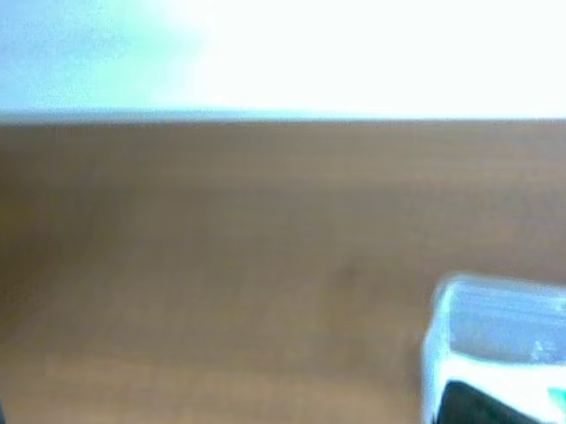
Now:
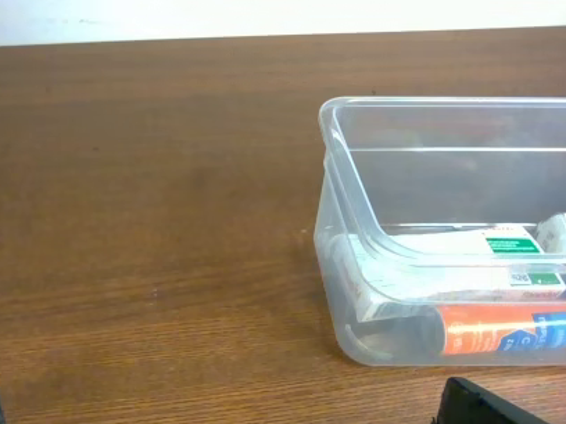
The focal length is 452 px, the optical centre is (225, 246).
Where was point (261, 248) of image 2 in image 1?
[386, 340]
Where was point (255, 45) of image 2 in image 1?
[414, 124]
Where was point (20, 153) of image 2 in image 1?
[231, 230]
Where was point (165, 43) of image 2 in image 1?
[337, 117]
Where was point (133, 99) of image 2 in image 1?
[309, 183]
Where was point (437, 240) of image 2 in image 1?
[506, 373]
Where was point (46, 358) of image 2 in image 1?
[253, 393]
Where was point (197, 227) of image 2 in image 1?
[346, 316]
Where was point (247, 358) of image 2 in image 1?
[366, 418]
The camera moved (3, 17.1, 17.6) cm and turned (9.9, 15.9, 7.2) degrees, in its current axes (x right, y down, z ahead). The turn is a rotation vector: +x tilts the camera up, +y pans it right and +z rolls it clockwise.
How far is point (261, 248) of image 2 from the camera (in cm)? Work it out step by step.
Same point in image 1: (386, 340)
Lens distortion: small
Without the rotation = (386, 340) rotated by (-9.9, -15.9, -7.2) degrees = (274, 404)
Parallax in y = 404 - 248 = 156 px
Pixels from centre = 404 - 246 = 158 px
Depth = (focal length * move down - pixels from centre * move ahead) / parallax = (452 * 17.1 - 158 * 17.6) / 156 = (7729.2 - 2780.8) / 156 = 4948.4 / 156 = 31.7 cm
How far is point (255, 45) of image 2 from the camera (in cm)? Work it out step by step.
Same point in image 1: (414, 124)
Lens distortion: small
Without the rotation = (414, 124) rotated by (-9.9, -15.9, -7.2) degrees = (265, 197)
Parallax in y = 197 - 45 = 152 px
Pixels from centre = 197 - 246 = -49 px
Depth = (focal length * move down - pixels from centre * move ahead) / parallax = (452 * 17.1 - (-49) * 17.6) / 152 = (7729.2 - (-862.4)) / 152 = 8591.6 / 152 = 56.5 cm
